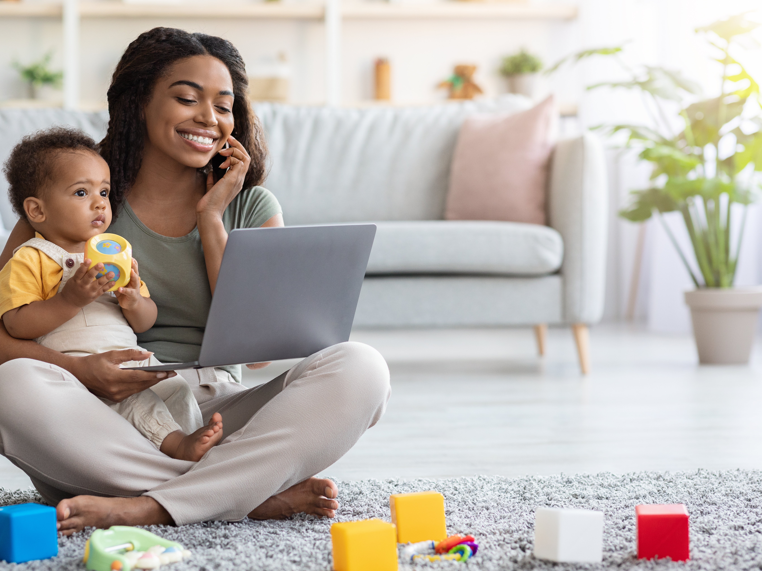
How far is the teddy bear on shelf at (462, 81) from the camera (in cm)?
930.5
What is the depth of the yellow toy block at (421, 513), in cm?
369.8
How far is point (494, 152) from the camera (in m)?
6.05
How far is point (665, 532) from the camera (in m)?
3.62
